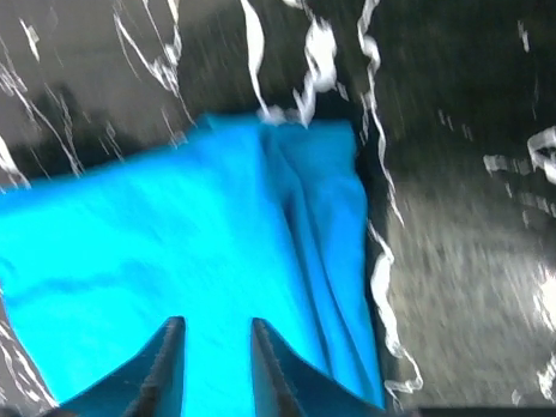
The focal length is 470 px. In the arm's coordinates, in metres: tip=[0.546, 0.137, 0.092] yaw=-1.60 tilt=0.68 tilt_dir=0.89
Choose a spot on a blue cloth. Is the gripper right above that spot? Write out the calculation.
Blue cloth: at (236, 224)
Spot straight below the gripper: (275, 273)
Gap right in the picture ~ -0.016 m
Gap up in the picture ~ 0.018 m
Picture right, in the arm's axes = (cos(yaw), sin(yaw)) = (cos(-1.60), sin(-1.60)) = (-0.029, -1.000)
Picture up, in the arm's axes = (-sin(yaw), cos(yaw)) = (1.000, -0.029)
Move = gap right * picture right + gap up * picture up = -0.016 * (-0.029, -1.000) + 0.018 * (1.000, -0.029) = (0.018, 0.015) m
Target = tip + move = (0.546, 0.137) + (0.018, 0.015) = (0.564, 0.152) m
Length of the move = sqrt(0.018**2 + 0.015**2) = 0.023 m
Lined up (within 0.02 m)? 0.023 >= 0.02, so no
